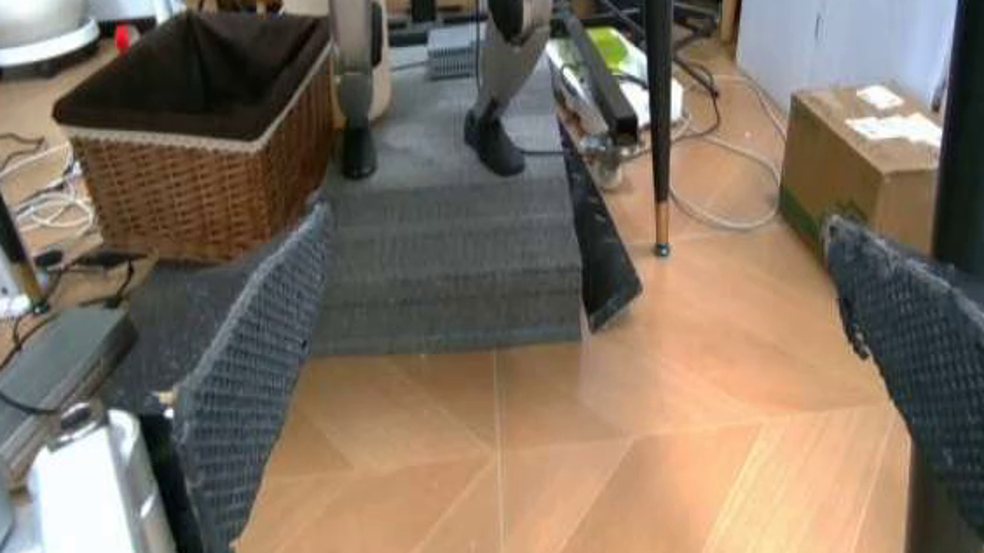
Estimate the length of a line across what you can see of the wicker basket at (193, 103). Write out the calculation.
True size ≈ 48.8 cm
Endpoints: (193, 13), (193, 262)
Apparent size = 262 - 13 = 249 px
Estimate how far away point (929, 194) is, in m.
0.935
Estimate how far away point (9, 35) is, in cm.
212.3
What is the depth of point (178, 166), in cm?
91.9
